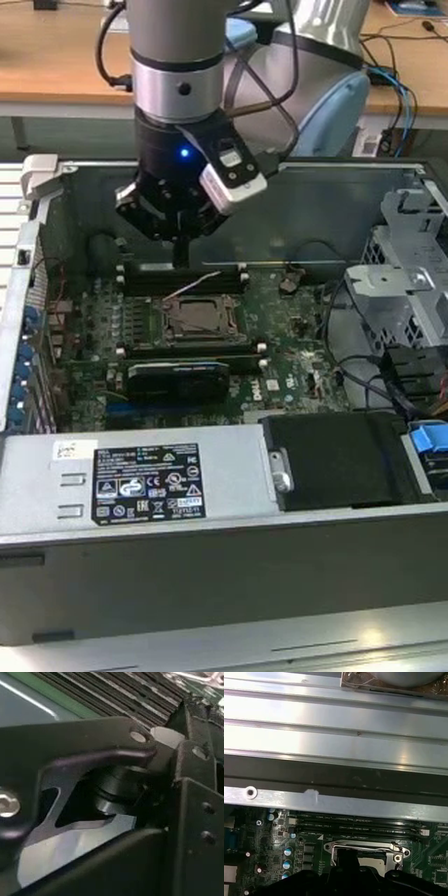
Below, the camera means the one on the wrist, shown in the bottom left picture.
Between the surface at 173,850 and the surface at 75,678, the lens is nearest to the surface at 173,850.
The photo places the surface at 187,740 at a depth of 0.123 meters.
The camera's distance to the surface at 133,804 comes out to 0.113 meters.
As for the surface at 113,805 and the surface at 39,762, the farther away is the surface at 113,805.
